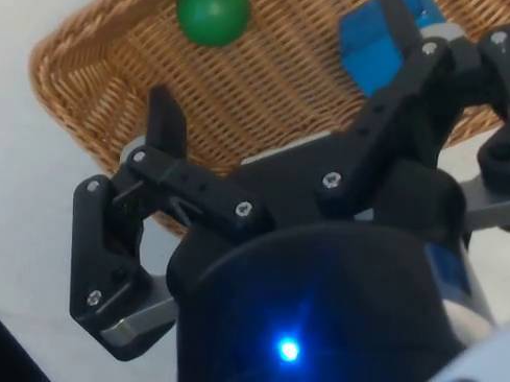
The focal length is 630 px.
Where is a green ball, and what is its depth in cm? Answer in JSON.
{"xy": [212, 3], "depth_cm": 35.9}
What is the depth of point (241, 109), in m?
0.437
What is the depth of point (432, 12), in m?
0.334
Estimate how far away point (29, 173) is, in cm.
52.2
